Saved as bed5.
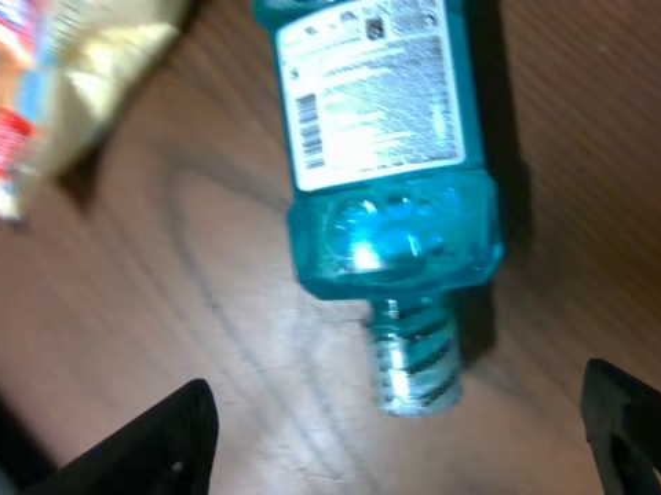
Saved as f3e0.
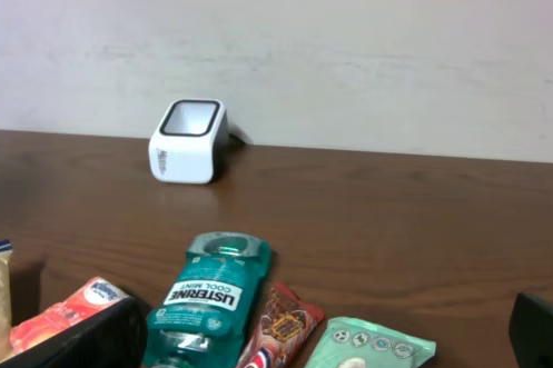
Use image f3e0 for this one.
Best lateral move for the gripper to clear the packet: left.
